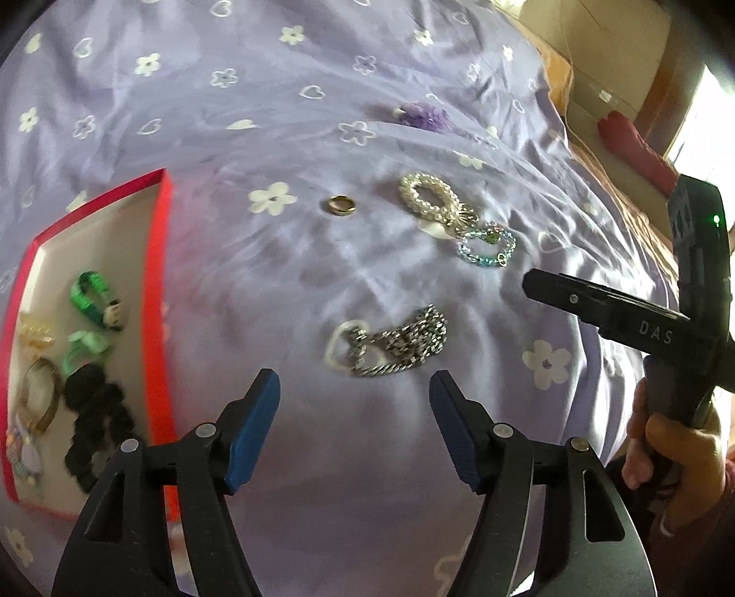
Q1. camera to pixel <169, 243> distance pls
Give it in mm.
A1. 194

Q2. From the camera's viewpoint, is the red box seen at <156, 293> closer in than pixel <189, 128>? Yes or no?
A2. Yes

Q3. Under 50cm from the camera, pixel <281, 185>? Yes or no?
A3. Yes

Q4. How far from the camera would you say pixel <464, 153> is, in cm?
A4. 31.2

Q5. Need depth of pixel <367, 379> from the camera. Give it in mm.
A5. 157

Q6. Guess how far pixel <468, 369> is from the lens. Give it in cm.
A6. 16.2

